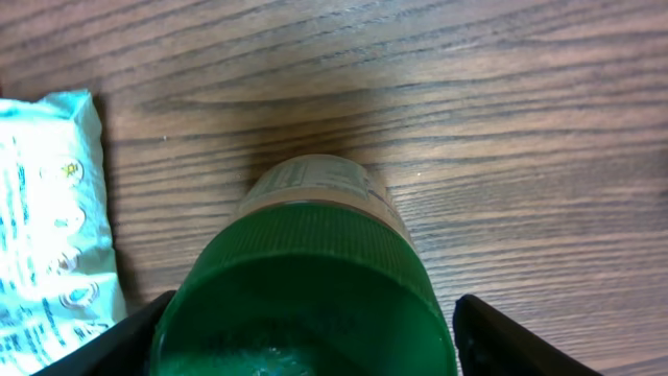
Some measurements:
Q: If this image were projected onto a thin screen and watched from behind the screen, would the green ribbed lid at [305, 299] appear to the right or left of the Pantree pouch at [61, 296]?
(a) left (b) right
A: (a) left
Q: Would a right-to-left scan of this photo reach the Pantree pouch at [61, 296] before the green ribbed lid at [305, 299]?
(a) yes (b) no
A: (b) no
